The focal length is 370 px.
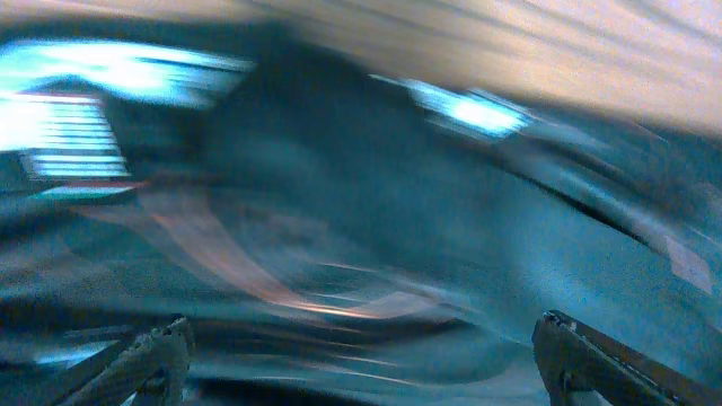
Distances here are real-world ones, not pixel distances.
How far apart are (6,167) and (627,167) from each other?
0.312m

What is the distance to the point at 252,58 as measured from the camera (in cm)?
17.2

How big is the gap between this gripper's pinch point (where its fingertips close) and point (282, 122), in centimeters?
12.0

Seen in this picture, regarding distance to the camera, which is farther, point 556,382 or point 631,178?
point 631,178

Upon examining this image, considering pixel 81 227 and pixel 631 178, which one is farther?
pixel 631 178

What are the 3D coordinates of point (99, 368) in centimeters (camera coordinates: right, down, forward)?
(-4.7, 2.9, 6.4)

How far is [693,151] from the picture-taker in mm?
212

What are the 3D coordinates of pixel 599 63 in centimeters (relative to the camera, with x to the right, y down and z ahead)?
(12.9, -7.7, 19.9)

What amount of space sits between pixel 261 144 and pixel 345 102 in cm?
4.7

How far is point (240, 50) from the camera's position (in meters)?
0.170

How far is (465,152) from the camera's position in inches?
7.73

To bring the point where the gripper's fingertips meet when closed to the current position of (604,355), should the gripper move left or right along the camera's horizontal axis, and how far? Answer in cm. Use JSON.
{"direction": "right", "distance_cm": 4.9}

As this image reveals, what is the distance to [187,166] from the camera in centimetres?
17.6

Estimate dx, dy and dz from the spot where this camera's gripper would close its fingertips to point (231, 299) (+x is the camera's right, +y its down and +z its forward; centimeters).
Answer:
(-6.7, 1.5, 9.1)

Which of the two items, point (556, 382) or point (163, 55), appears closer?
point (556, 382)

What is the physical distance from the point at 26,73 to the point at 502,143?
0.224 m

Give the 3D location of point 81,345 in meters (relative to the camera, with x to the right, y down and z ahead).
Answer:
(-0.132, 0.066, 0.169)

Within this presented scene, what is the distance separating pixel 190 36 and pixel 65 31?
5.0 centimetres

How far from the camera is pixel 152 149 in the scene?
0.562ft

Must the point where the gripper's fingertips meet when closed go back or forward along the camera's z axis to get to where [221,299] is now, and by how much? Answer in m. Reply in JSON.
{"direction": "forward", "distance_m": 0.090}

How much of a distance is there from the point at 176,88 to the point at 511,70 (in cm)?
16.6

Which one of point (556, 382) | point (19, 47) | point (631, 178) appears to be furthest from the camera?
point (631, 178)

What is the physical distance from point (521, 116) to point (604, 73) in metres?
0.054

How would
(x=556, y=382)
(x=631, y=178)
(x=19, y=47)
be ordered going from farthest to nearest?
(x=631, y=178) → (x=19, y=47) → (x=556, y=382)

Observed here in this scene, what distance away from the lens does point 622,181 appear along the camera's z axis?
0.209 meters

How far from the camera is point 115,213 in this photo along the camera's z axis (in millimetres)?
171

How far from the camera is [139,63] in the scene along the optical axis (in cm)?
16.4
